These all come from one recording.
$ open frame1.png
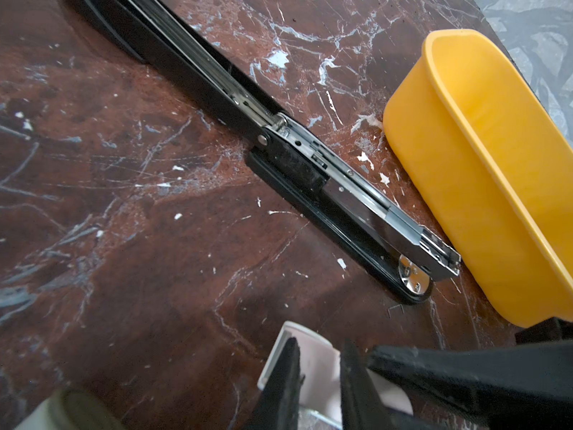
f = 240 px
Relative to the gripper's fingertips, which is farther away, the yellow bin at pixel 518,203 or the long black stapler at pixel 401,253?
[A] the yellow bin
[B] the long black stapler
[A] the yellow bin
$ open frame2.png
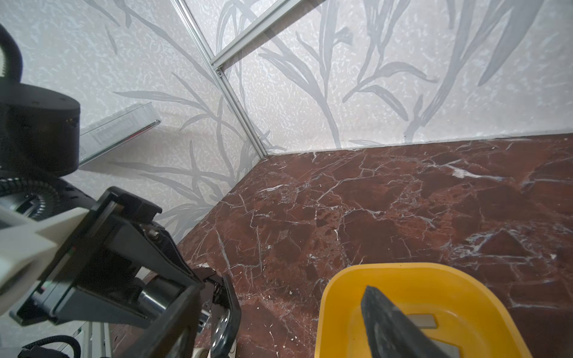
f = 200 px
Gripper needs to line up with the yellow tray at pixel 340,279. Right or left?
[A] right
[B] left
[A] right
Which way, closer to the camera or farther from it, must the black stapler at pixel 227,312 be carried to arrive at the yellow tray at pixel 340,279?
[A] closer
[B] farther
[B] farther
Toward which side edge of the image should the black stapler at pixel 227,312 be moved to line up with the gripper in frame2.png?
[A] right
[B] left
[A] right
